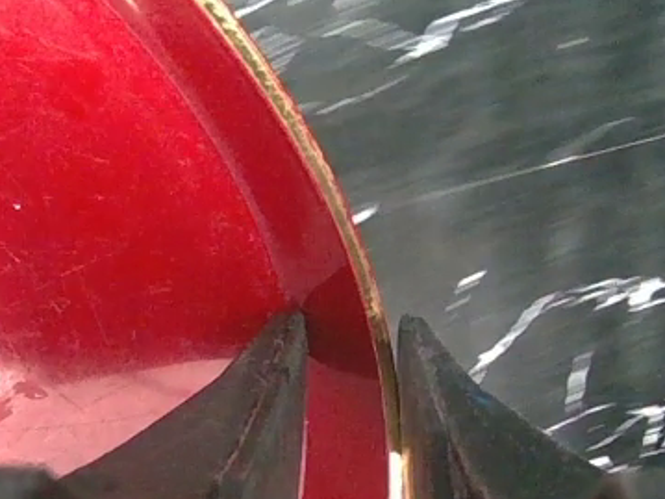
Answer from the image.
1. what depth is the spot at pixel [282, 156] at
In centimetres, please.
about 12.0 cm
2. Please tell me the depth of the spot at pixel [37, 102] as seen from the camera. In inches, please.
about 4.5 in
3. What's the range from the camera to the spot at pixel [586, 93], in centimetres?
about 15.7 cm
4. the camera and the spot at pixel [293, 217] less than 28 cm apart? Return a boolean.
true
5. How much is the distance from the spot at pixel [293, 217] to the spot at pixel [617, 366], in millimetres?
about 109 mm
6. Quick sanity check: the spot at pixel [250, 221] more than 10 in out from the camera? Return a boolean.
false
